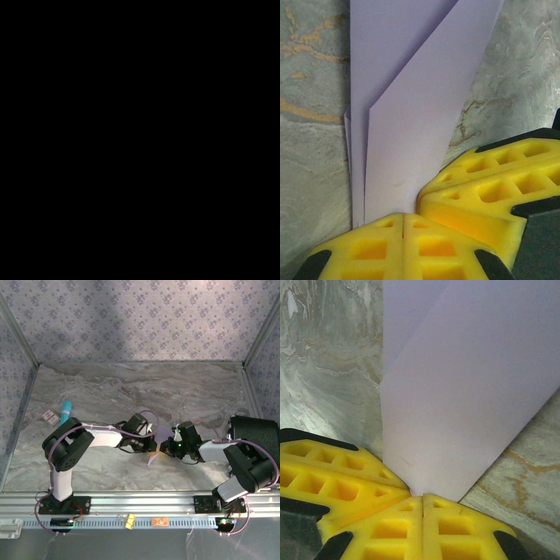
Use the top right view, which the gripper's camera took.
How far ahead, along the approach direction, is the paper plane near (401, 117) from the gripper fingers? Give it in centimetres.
0.8 centimetres.

